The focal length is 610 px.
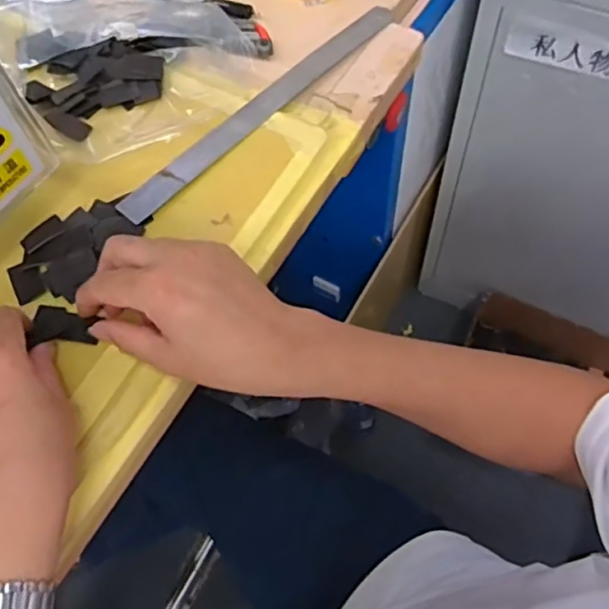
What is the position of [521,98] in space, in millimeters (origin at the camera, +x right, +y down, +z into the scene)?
(283, -269, 796)

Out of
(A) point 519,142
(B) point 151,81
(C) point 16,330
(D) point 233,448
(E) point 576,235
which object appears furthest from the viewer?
(E) point 576,235

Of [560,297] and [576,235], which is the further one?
[560,297]

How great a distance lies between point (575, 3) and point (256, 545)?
0.665m

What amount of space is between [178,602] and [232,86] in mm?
925

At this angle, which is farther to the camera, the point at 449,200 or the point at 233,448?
the point at 449,200

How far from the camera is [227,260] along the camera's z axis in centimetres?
39.9

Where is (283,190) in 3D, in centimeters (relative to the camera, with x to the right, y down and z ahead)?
(-1.7, -9.0, 48.5)

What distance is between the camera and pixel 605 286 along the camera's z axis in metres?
1.046

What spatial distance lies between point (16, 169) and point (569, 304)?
39.67 inches

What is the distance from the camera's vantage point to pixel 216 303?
1.208ft

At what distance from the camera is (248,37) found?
1.826ft

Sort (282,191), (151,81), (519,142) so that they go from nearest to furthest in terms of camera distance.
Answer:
1. (282,191)
2. (151,81)
3. (519,142)

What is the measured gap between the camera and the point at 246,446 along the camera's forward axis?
63.6 cm

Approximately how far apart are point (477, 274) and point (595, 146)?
396 millimetres

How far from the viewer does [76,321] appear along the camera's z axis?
0.436 metres

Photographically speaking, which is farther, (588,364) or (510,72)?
(588,364)

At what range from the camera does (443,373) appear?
404 millimetres

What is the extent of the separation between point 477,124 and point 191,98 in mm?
493

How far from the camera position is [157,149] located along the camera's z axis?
19.78 inches

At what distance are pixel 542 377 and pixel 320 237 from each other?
67.5 cm

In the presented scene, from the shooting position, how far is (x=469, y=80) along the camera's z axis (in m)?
0.812

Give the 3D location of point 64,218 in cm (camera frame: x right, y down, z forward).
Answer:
(-18.6, -6.7, 47.7)
